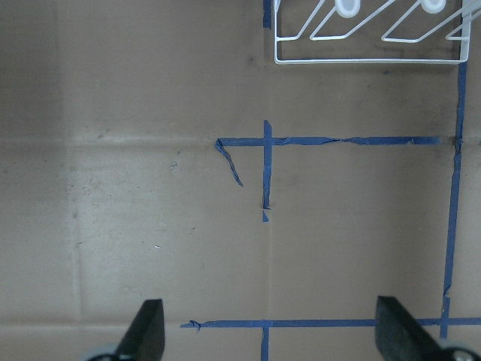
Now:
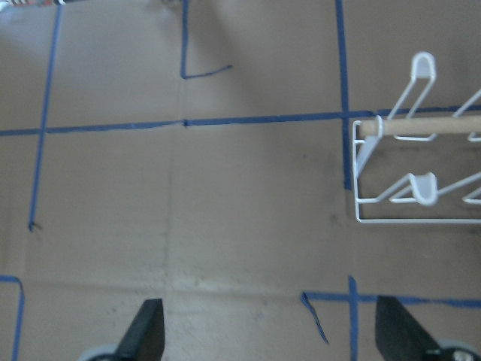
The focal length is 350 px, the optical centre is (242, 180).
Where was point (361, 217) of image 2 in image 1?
[279, 58]
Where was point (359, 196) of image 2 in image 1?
[279, 35]
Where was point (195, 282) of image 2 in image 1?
[99, 135]
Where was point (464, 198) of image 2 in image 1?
[381, 38]
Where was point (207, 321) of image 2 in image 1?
[117, 175]
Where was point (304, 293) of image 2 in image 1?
[218, 140]
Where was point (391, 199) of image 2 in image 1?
[311, 37]
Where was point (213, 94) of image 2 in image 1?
out of view
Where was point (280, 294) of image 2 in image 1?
[194, 142]
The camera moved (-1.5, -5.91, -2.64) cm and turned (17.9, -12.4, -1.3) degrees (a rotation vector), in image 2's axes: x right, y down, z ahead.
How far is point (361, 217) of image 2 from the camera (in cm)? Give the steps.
Same point in image 1: (279, 58)
Lens distortion: small
Corrected for the turn = (279, 58) rotated by (-17.9, 12.4, 1.3) degrees = (356, 171)
Disparity in y = 171 - 217 = -46 px
Pixels from centre = 171 - 180 = -9 px
Depth = (focal length * move down - pixels from centre * move ahead) / disparity = (350 * (-5.91) - (-9) * (-2.64)) / (-46) = (-2068.5 - 23.76) / (-46) = -2092.26 / (-46) = 45.5 cm
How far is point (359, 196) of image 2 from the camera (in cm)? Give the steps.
Same point in image 1: (279, 35)
Lens distortion: small
Corrected for the turn = (279, 35) rotated by (-17.9, 12.4, 1.3) degrees = (355, 150)
Disparity in y = 150 - 196 = -46 px
Pixels from centre = 150 - 180 = -30 px
Depth = (focal length * move down - pixels from centre * move ahead) / disparity = (350 * (-5.91) - (-30) * (-2.64)) / (-46) = (-2068.5 - 79.2) / (-46) = -2147.7 / (-46) = 46.7 cm
